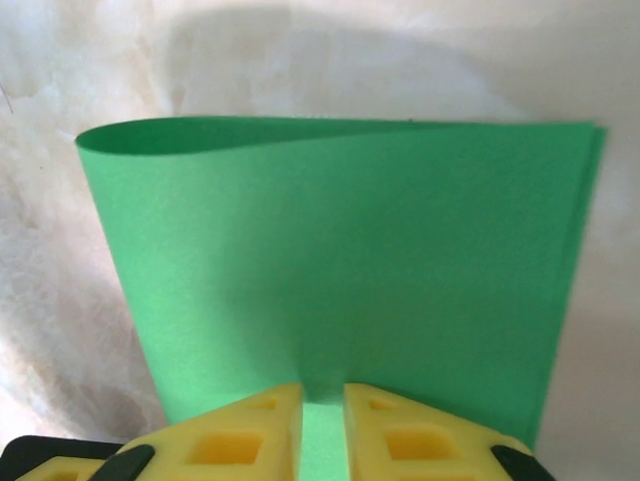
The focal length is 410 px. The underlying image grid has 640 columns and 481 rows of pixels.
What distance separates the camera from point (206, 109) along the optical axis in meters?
0.089

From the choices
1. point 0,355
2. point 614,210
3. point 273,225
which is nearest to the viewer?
point 614,210

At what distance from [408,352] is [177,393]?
0.076 metres

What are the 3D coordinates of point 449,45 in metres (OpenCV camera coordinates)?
(0.020, -0.030, 0.062)

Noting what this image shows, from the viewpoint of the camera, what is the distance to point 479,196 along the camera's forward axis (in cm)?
6.2

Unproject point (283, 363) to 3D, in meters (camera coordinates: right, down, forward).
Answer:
(-0.008, 0.028, 0.092)

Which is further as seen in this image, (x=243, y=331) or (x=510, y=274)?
(x=243, y=331)

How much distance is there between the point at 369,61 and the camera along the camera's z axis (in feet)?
0.226

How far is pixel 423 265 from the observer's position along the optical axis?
70 mm

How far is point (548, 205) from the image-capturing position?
0.195ft

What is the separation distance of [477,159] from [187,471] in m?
0.062

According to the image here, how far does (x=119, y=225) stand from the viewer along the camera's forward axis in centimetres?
10.2

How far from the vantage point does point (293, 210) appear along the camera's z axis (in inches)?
3.05

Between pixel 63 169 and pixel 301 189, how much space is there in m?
0.089

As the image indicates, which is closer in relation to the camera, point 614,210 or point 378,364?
point 614,210

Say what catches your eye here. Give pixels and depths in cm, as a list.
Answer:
- paper [342, 264]: 7.6 cm

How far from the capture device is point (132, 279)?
110mm
